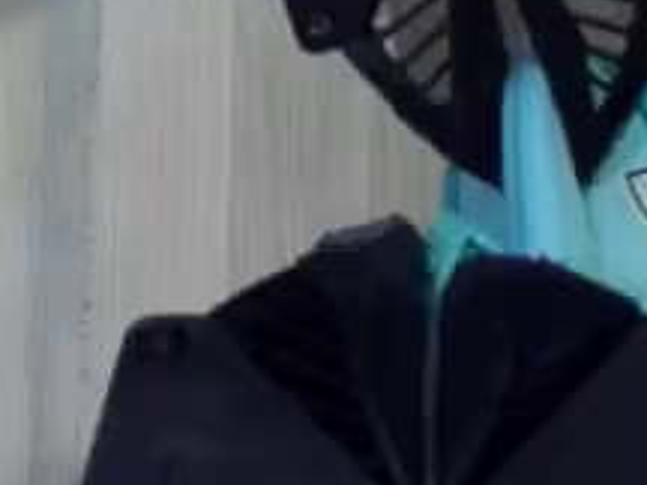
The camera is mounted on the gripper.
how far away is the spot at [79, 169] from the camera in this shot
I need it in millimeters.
358 mm
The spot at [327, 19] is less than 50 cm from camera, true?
yep
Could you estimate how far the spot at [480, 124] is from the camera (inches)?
9.3 in
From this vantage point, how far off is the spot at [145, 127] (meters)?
0.352 m
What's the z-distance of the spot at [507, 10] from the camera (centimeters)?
23.3 cm
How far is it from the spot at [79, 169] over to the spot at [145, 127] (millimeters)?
26 mm
